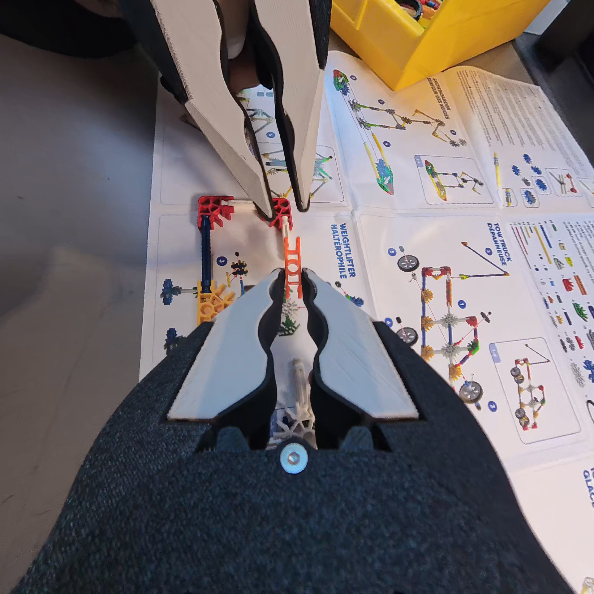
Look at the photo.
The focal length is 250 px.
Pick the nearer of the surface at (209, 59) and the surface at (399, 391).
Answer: the surface at (399, 391)
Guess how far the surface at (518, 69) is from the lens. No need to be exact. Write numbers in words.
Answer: thirty-one centimetres
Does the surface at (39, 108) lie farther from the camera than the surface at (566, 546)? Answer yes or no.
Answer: yes
